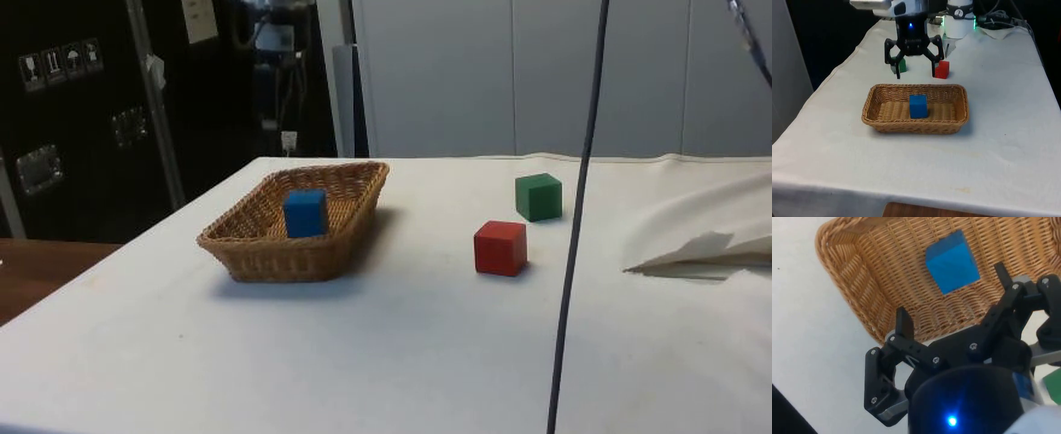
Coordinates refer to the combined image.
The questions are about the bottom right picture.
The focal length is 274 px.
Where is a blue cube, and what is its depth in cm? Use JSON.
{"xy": [952, 262], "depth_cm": 32.1}
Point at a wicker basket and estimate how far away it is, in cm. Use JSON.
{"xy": [858, 285], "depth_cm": 37.1}
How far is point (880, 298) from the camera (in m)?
0.41
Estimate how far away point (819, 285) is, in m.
0.42
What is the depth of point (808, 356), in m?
0.52
